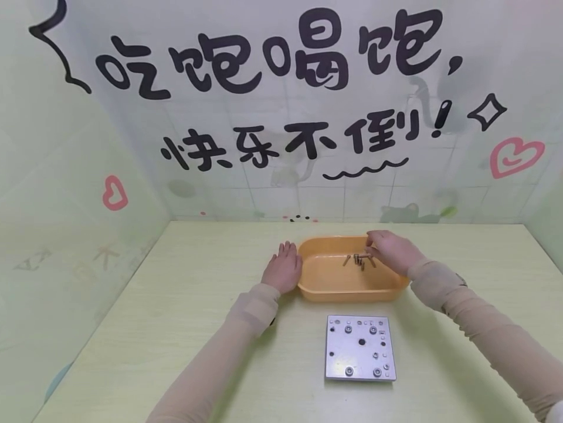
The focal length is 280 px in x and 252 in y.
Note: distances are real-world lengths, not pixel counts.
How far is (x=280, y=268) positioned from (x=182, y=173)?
0.367 meters

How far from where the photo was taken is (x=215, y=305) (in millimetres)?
611

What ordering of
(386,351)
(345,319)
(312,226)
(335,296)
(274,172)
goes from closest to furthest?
(386,351) → (345,319) → (335,296) → (274,172) → (312,226)

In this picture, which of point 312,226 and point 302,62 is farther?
point 312,226

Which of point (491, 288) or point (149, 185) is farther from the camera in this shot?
point (149, 185)

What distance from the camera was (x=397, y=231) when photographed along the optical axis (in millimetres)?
747

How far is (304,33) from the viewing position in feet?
1.519

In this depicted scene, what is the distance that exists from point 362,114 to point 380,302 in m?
0.428

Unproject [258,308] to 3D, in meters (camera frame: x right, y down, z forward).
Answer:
(-0.037, 0.176, 0.474)

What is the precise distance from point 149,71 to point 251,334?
534 millimetres

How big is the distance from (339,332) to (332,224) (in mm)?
346

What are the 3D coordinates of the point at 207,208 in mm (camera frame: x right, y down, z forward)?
(-199, -8, 819)

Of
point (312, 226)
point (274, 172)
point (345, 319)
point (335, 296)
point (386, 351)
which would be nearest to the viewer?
point (386, 351)

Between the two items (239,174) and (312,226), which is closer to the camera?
(239,174)

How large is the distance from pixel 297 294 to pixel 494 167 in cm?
55.7

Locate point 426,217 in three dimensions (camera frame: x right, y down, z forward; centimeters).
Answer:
(40.0, 1.9, 72.6)

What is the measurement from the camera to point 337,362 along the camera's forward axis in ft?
1.517

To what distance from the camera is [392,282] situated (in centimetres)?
59.4

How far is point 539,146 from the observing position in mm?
545

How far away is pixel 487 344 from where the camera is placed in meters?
0.327

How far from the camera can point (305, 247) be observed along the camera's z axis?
67.9 centimetres

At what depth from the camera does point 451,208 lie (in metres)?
0.687

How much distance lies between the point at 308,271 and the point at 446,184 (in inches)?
16.04
